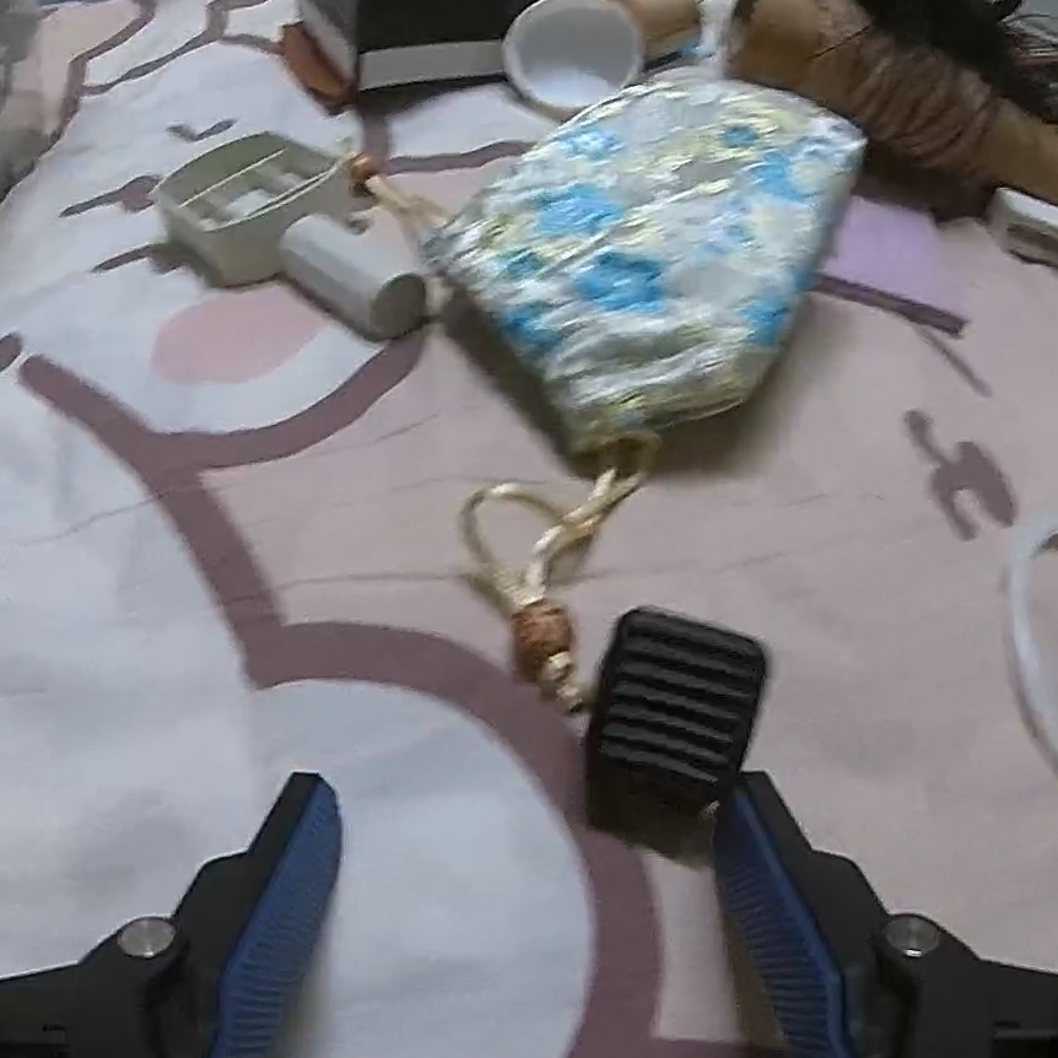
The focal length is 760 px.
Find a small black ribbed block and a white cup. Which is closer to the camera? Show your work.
Small black ribbed block: at (675, 727), depth ≈ 11.0 cm
White cup: at (571, 52), depth ≈ 22.5 cm
Comparison: 11.0 < 22.5
Closer to the camera: small black ribbed block
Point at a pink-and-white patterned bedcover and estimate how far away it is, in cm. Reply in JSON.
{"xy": [63, 640], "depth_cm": 13.4}
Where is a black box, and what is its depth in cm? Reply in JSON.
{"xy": [406, 1], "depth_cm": 20.6}
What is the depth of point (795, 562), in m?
0.147
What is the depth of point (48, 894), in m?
0.106
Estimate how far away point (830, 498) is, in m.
0.155
